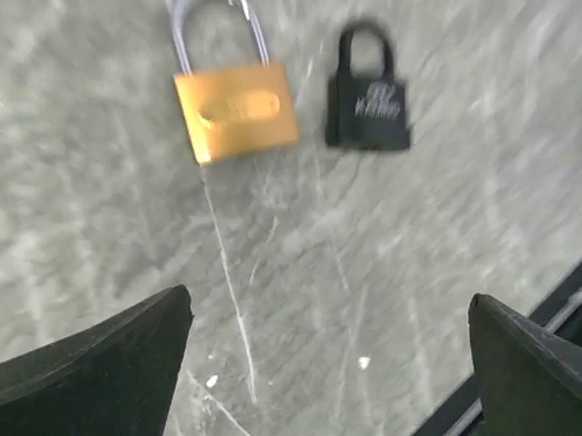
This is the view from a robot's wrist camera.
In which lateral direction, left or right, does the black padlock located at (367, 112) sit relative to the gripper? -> right
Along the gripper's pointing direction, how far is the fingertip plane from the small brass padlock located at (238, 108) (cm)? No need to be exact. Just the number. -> 18
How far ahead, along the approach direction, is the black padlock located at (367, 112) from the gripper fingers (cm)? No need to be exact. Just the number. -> 20
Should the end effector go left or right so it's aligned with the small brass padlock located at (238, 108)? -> left
